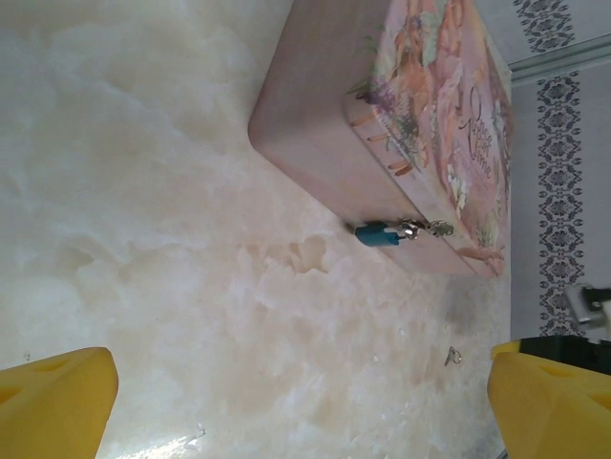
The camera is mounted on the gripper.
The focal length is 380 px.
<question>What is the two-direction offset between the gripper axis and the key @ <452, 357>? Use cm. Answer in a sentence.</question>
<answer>Aligning the claw with the key @ <452, 357> in gripper coordinates takes 18.9 centimeters to the right and 27.2 centimeters down.</answer>
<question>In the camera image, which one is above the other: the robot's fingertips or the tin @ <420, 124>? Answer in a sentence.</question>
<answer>The tin @ <420, 124> appears above the robot's fingertips in the camera image.</answer>
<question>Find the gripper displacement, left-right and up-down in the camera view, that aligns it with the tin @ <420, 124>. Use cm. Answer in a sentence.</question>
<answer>Aligning the claw with the tin @ <420, 124> in the gripper frame takes 6.6 centimeters to the right and 3.4 centimeters up.</answer>
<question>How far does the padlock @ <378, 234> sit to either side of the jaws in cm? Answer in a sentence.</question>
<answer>The left/right gap between the gripper fingers and the padlock @ <378, 234> measures 5.5 centimeters to the right.</answer>
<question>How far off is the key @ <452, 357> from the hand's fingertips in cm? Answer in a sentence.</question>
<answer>Measured at the fingertips, my distance to the key @ <452, 357> is 43.5 centimeters.</answer>
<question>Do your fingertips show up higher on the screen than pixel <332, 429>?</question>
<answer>Yes.</answer>
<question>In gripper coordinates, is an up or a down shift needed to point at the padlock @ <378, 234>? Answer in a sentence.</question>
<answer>In gripper coordinates, the vertical direction toward the padlock @ <378, 234> is down.</answer>
